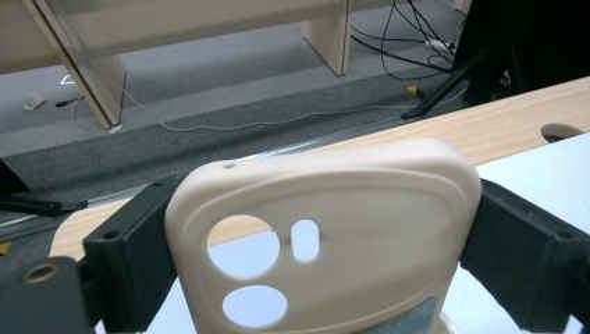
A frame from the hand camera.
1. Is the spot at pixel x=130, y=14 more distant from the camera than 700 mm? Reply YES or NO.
YES.
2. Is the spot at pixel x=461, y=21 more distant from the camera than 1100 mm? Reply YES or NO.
YES.
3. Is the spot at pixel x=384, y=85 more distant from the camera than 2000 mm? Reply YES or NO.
NO.
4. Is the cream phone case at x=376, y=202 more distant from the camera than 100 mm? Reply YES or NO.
NO.
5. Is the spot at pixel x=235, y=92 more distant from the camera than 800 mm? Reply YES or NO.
YES.
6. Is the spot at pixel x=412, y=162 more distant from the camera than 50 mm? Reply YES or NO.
YES.
